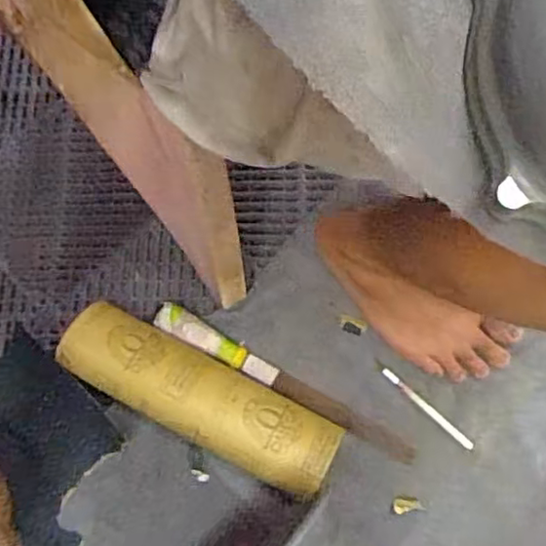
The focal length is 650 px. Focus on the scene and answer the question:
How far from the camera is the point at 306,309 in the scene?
0.683 m

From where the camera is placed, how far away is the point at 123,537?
0.667 m

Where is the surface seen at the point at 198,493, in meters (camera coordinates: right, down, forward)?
(-0.073, 0.220, 0.678)

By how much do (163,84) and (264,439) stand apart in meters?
0.348

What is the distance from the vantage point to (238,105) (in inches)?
14.86

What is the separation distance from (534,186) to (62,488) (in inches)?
23.63

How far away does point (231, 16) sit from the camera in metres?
0.319

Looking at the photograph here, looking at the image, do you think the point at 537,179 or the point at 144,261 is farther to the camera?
the point at 144,261

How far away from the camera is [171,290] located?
2.398ft

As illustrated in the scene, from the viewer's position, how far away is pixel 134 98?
43.1cm

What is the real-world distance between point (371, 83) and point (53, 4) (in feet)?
0.571

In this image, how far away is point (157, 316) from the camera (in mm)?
696

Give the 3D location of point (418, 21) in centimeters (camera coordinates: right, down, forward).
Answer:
(6.4, -11.0, 27.4)

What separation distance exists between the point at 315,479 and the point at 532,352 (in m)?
0.267

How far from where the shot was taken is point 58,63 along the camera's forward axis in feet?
1.181

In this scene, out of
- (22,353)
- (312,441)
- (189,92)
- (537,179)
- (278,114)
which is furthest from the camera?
(22,353)

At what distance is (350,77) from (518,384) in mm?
495

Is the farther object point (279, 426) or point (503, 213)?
point (279, 426)

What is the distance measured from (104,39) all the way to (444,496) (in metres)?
0.530

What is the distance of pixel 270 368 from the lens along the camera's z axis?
2.269ft

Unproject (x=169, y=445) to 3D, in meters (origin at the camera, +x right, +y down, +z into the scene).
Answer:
(-0.104, 0.174, 0.688)

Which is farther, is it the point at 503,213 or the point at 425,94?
the point at 425,94

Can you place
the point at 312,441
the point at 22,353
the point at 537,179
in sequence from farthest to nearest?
the point at 22,353, the point at 312,441, the point at 537,179
